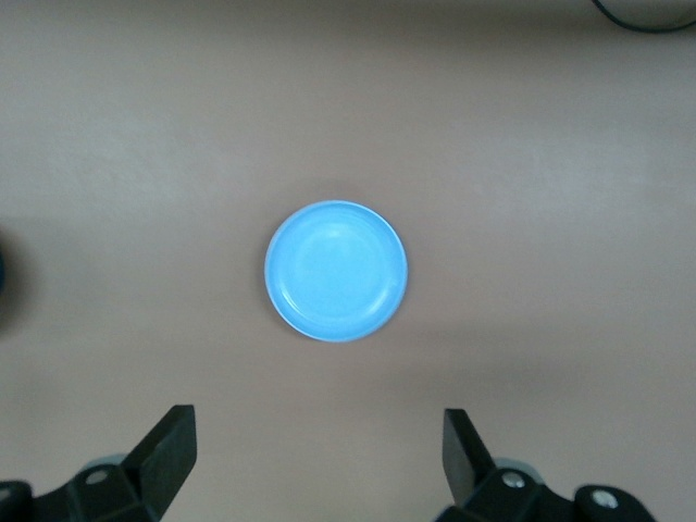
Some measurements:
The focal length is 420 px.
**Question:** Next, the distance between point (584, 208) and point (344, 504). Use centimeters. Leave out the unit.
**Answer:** 58.7

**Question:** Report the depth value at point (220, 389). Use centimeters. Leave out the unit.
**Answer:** 61.1

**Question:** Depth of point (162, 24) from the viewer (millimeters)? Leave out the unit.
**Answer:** 571

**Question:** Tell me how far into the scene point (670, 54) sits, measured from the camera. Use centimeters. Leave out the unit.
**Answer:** 64.6

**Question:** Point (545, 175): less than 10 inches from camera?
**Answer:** no

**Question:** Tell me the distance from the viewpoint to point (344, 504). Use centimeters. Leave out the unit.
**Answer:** 64.0

